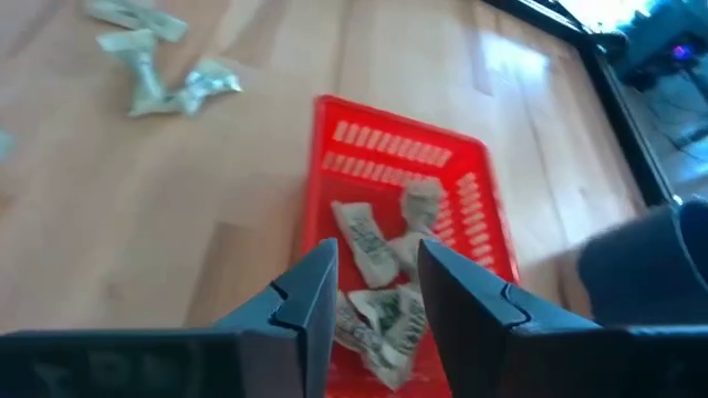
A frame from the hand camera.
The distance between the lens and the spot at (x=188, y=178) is 20 centimeters.
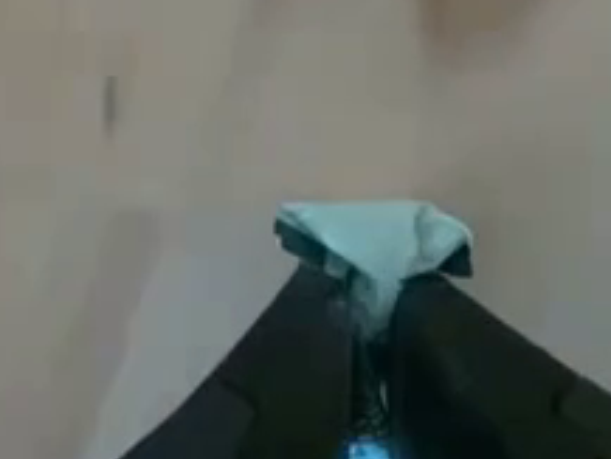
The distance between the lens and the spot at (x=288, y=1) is 10 centimeters.
